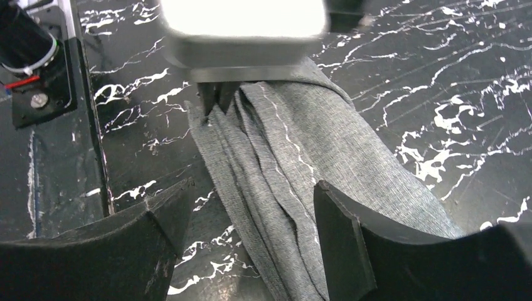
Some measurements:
> Given the gripper's current pointing direction, how far ahead of the fingertips is the cloth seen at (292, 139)?
Roughly 0.081 m.
> How big is the sideways gap from the hand to the cloth, and which way?
0.032 m to the right.
